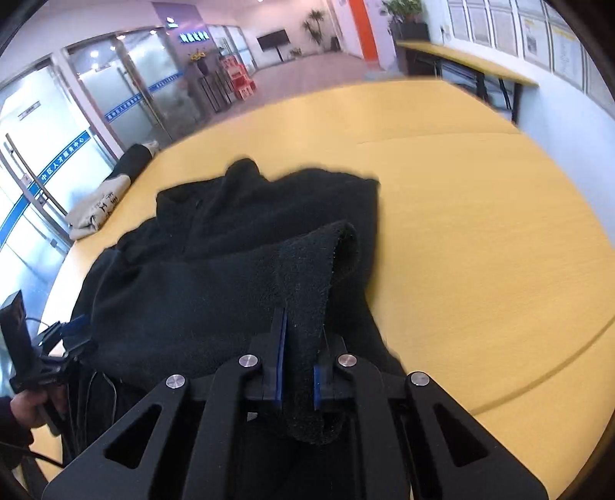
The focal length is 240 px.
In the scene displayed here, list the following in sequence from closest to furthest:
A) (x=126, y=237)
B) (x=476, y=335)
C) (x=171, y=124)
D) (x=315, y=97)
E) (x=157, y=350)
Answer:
(x=476, y=335) → (x=157, y=350) → (x=126, y=237) → (x=315, y=97) → (x=171, y=124)

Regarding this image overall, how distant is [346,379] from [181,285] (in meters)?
0.224

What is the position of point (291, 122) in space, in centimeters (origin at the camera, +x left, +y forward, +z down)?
(1.5, 46.3, -29.2)

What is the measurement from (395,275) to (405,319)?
4.2 cm

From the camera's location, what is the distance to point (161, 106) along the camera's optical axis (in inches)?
83.25

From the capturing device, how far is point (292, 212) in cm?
25.1

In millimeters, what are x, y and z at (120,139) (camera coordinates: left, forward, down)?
(1747, 1595, -1132)

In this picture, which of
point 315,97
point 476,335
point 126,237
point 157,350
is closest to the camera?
point 476,335

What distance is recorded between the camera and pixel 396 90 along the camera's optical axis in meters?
0.464

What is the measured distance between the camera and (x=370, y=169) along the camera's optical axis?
29.4 cm

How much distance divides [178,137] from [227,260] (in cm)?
311.9

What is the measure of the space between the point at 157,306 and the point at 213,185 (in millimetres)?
209

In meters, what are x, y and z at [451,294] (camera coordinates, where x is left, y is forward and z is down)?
(-0.132, 0.170, 0.035)

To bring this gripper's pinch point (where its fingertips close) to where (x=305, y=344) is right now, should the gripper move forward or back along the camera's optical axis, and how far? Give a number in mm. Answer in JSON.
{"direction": "back", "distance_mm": 36}

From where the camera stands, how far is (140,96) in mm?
1726

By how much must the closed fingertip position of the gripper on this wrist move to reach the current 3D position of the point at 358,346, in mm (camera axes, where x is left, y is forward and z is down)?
(-42, 30, 31)

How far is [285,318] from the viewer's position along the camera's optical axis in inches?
4.19

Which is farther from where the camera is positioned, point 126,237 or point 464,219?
point 126,237

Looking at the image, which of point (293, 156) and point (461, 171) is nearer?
point (461, 171)

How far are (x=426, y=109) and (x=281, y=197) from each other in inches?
15.37

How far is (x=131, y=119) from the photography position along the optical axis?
1.691 m

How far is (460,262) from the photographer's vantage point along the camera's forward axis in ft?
0.600

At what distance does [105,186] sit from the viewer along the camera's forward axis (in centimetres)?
57.7

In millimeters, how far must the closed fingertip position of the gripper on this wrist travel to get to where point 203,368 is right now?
110

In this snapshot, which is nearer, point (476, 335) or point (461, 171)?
point (476, 335)

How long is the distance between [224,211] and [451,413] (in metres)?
0.309

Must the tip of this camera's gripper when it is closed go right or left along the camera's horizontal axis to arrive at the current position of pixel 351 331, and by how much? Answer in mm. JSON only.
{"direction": "right", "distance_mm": 38}
